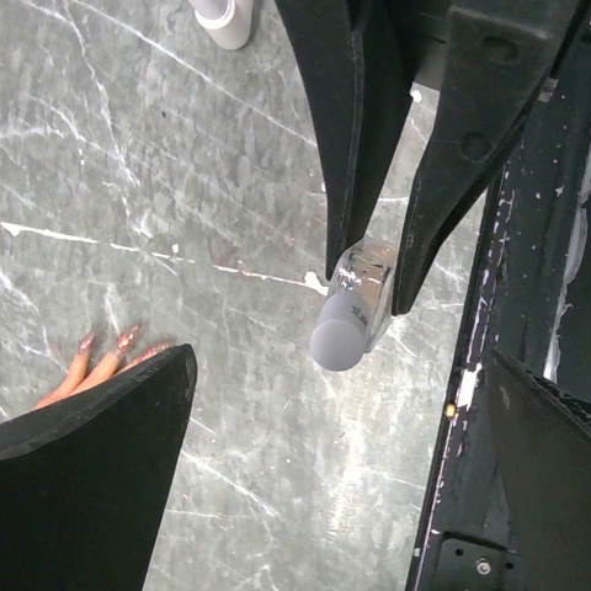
After exchanging the positions of the small white cylindrical cap located at (227,27) and the bottle located at (357,307), would the camera see the bottle located at (357,307) as the more distant of the two? Format: JSON
=> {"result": "yes"}
Suppose an object were set at the exact midpoint of the bottle located at (357,307) and the small white cylindrical cap located at (227,27). Would it show up right of the bottle located at (357,307) in the image? Format: JSON
=> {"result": "no"}
Should I tell a person facing the camera to turn to their right from the small white cylindrical cap located at (227,27) to find the bottle located at (357,307)? Format: JSON
=> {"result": "no"}
Is it false that the bottle located at (357,307) is closer to the camera than the small white cylindrical cap located at (227,27)? Format: JSON
=> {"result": "no"}
